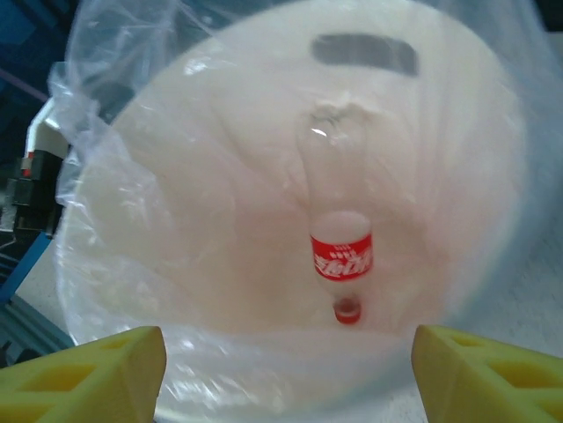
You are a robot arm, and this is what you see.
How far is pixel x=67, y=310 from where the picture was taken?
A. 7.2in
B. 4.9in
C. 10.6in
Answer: A
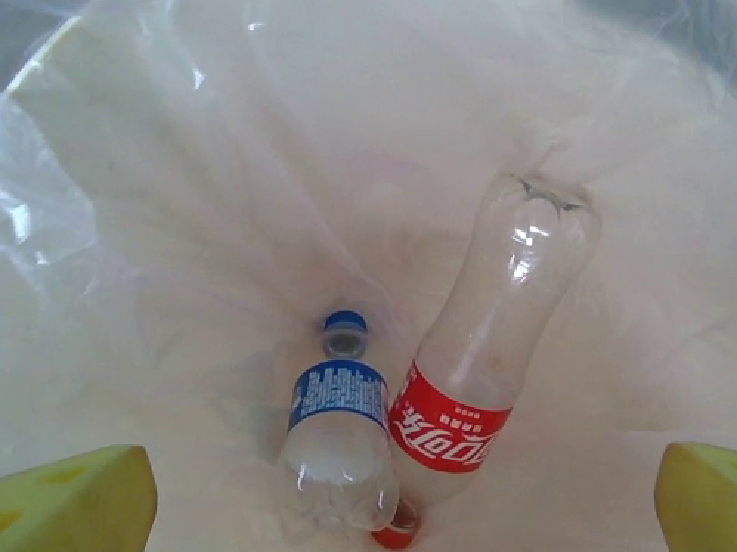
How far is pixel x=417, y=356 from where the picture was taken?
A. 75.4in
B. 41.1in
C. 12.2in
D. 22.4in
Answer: C
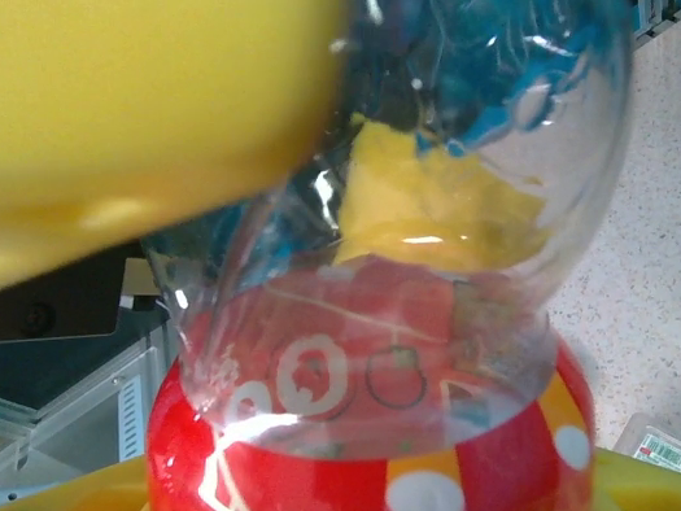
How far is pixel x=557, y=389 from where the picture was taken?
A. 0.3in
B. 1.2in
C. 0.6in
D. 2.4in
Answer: D
